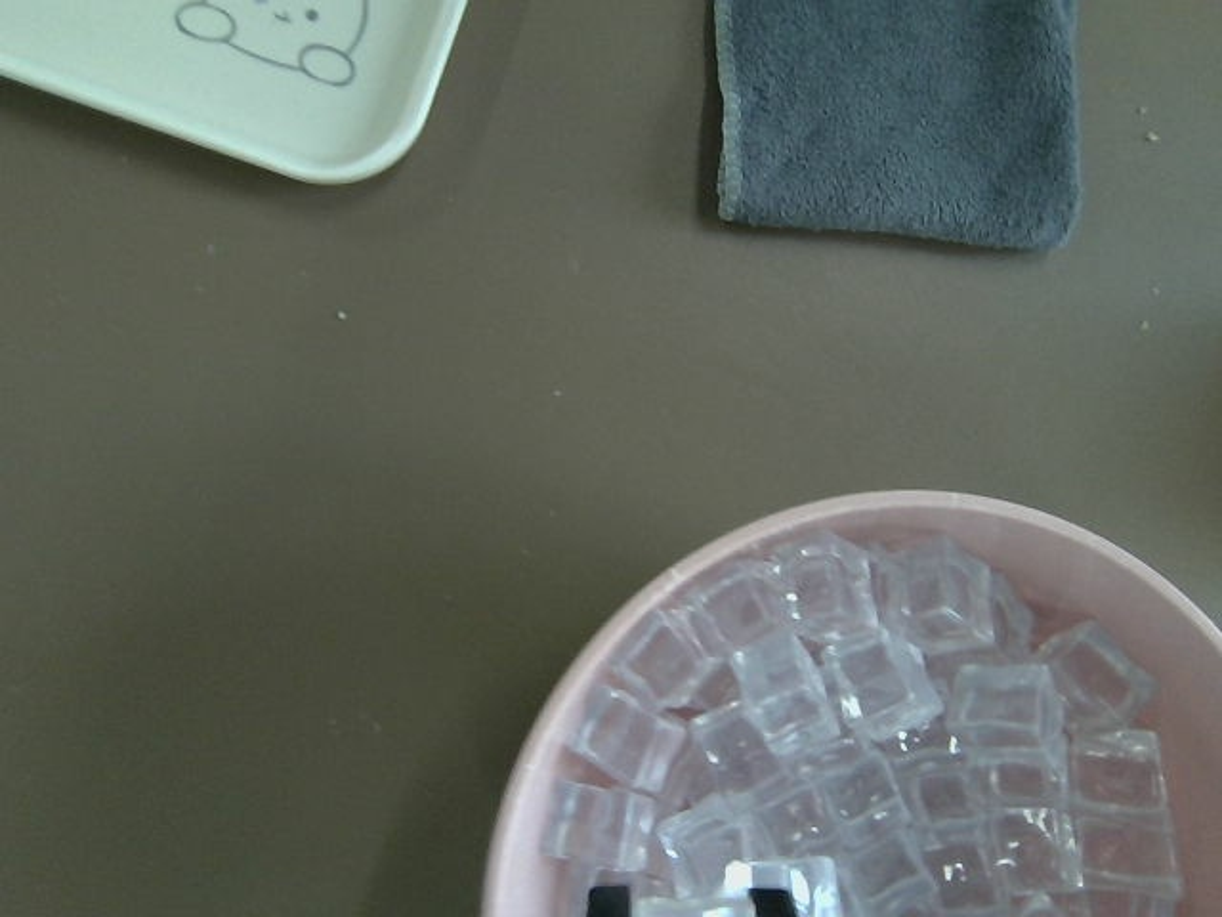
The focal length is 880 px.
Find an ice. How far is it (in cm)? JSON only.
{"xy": [634, 744], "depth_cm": 24.2}
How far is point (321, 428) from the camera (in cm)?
29.2
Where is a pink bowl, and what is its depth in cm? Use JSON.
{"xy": [1066, 572], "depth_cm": 22.3}
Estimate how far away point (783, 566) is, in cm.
23.6
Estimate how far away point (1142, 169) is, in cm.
31.7
